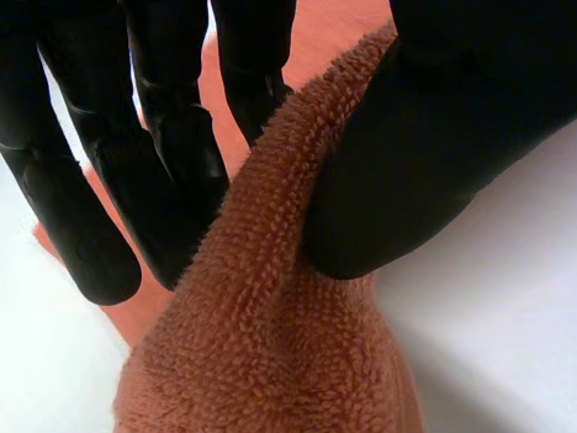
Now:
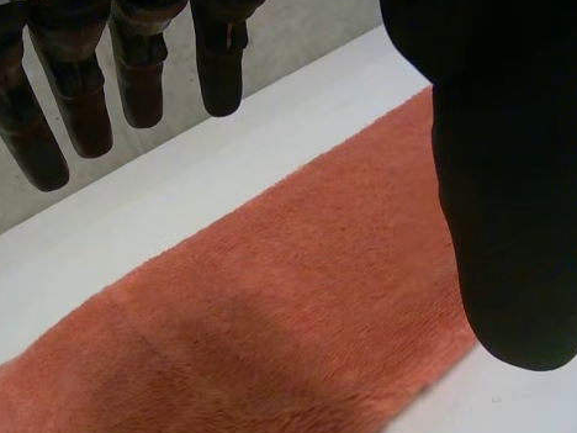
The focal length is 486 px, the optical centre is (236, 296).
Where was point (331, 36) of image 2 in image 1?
out of view
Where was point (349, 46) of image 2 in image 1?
out of view
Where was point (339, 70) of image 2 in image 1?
out of view
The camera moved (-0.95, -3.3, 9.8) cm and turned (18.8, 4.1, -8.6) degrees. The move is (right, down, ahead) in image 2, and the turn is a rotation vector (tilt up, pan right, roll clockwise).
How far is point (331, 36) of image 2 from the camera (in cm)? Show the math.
Same point in image 1: out of view, so can't triangulate
Depth ≈ 75.8 cm
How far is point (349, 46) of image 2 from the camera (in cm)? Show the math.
Same point in image 1: out of view, so can't triangulate
Depth ≈ 74.3 cm
